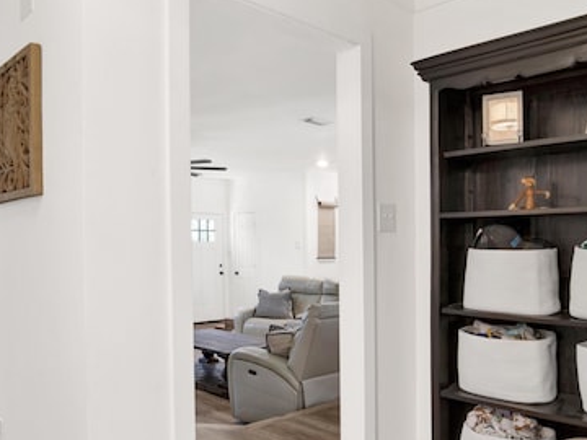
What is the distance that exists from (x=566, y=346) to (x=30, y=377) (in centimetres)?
206

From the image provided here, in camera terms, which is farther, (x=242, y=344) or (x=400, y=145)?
(x=242, y=344)

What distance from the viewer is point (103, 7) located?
1729 millimetres

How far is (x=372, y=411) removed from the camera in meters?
2.53

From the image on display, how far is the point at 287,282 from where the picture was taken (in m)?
7.97

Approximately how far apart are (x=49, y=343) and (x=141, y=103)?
827mm

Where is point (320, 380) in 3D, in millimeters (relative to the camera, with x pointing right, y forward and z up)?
(189, 4154, -1153)

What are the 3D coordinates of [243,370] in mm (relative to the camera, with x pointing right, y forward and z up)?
(-381, 4384, -1151)

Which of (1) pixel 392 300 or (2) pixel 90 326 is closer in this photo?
(2) pixel 90 326

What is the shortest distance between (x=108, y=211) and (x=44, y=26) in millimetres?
682

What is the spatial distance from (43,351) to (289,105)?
12.1 ft

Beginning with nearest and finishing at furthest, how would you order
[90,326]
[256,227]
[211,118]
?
1. [90,326]
2. [211,118]
3. [256,227]

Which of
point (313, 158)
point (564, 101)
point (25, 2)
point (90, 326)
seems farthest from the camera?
point (313, 158)

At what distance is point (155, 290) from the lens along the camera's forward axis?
5.95 ft

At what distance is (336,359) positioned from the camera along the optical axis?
13.9 ft

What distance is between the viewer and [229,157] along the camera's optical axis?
7947 mm

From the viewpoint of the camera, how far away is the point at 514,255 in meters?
2.24

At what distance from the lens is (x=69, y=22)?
1.75m

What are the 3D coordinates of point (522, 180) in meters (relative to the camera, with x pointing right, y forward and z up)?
(0.92, 2.46, 0.16)

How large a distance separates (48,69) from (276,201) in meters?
7.80

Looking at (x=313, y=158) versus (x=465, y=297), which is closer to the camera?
(x=465, y=297)

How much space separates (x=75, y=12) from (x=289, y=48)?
2100 mm

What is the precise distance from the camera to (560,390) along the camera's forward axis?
2402 mm
